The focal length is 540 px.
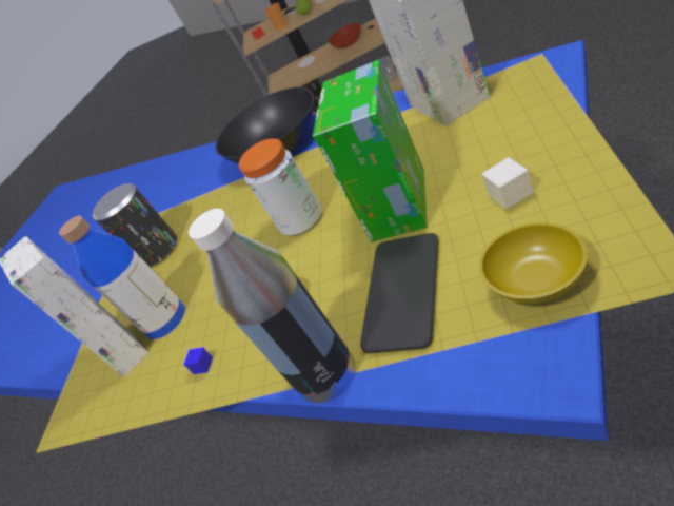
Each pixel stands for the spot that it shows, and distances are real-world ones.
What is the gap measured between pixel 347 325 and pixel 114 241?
0.923 feet

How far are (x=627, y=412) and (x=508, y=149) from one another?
857 millimetres

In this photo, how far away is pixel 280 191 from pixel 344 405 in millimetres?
269

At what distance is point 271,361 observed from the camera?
45.5 centimetres

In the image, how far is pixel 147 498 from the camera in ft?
5.14

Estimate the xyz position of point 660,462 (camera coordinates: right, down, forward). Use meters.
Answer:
(0.641, 0.416, 1.116)

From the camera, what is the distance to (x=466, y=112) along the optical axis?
27.90 inches

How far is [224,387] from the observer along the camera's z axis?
55.2 centimetres

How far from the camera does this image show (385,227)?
0.59 metres

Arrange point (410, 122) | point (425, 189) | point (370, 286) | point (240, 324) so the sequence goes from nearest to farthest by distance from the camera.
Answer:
1. point (240, 324)
2. point (370, 286)
3. point (425, 189)
4. point (410, 122)

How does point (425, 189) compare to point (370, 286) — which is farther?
point (425, 189)

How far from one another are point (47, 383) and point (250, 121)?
51.4cm

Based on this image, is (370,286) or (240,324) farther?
(370,286)

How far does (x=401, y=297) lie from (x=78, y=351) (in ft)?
1.54

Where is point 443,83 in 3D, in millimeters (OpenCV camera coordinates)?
(132, -209, 675)

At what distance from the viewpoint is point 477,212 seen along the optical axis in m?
0.57

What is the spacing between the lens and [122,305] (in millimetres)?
614

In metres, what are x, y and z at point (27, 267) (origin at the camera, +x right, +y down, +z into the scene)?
(-0.320, 0.015, 0.533)

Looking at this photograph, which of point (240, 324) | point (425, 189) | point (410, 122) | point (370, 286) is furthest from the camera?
point (410, 122)

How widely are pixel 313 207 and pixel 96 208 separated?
1.059ft

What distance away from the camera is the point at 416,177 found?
60.3cm

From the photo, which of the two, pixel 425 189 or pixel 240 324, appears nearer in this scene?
pixel 240 324

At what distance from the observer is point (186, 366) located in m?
0.57
